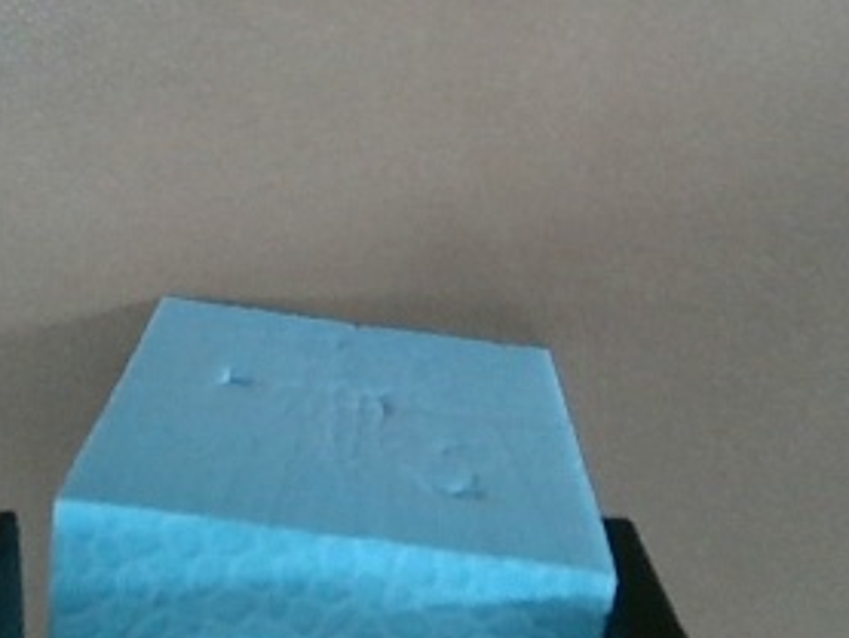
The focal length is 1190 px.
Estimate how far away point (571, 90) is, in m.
0.17
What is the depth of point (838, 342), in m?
0.18
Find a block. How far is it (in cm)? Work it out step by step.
Pixel: (335, 584)
Edges: (55, 584), (602, 622)
Span in the image = sqrt((602 - 55)**2 + (622 - 584)**2) = 548 px
True span ~ 5.8 cm
Distance from the camera = focal length * true span / span in the image = 1190 * 5.8 / 548 = 12.6 cm
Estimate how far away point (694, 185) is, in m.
0.18
